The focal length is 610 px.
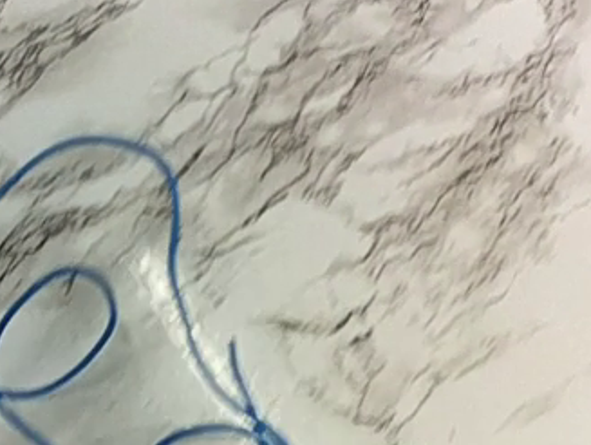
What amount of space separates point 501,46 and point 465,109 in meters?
0.039

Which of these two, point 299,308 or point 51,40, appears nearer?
point 299,308

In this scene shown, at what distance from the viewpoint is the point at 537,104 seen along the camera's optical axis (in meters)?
0.210

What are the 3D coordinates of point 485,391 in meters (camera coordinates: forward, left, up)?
(0.162, -0.054, -0.046)

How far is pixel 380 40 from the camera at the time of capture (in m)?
0.217

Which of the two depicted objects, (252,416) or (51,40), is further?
(51,40)

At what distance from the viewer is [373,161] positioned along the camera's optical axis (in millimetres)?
192

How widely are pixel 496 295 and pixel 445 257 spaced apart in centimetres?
1.9

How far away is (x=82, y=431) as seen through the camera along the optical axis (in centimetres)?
14.9

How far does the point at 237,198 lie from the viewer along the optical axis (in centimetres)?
18.3

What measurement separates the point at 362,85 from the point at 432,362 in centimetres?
9.5

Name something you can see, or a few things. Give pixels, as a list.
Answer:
- loose blue cable [252, 433]

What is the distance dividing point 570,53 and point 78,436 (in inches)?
8.76

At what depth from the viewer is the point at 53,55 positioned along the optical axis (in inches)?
8.09

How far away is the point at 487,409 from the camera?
0.160 meters

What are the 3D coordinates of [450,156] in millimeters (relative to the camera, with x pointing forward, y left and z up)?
(196, -51, 22)

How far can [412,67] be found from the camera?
21.2 centimetres

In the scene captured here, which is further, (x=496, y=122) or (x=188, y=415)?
(x=496, y=122)
